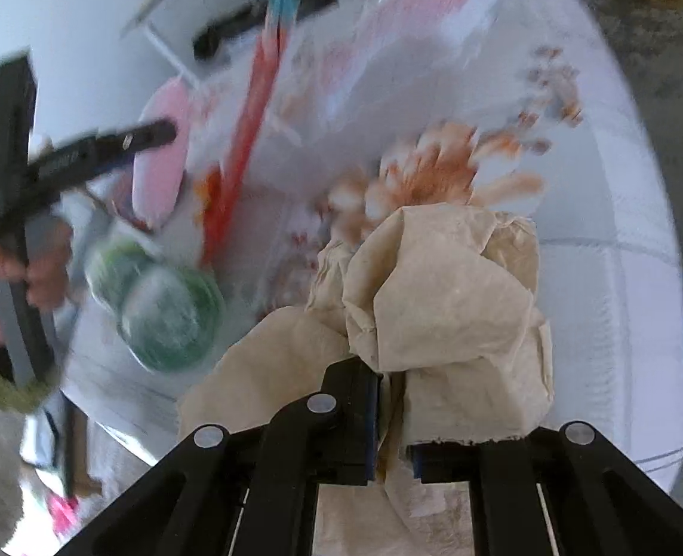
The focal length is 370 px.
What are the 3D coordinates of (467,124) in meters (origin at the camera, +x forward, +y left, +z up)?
(0.194, -0.073, 0.090)

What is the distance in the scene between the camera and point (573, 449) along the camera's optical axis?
0.060 meters

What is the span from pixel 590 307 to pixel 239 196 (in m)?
0.271

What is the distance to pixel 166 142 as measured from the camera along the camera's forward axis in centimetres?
21.3

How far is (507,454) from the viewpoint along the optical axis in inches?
2.50

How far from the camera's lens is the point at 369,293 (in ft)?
0.331

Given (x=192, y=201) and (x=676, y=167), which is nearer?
(x=192, y=201)

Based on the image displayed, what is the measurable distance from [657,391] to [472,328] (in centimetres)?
10.4

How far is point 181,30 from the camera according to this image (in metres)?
1.293

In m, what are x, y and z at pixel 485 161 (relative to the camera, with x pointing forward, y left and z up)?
(0.176, -0.075, 0.061)

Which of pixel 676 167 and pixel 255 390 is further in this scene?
pixel 676 167

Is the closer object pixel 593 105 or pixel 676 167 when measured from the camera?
pixel 593 105

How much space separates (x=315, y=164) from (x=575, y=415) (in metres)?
0.229

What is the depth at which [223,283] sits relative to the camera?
258 mm

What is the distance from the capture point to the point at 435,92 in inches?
8.83

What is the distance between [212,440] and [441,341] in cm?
5.6

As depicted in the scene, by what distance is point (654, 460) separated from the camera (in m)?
0.091

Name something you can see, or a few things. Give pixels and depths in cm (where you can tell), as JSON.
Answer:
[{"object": "green package", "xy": [166, 308], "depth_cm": 20.2}, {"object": "clear plastic bag", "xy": [411, 26]}]
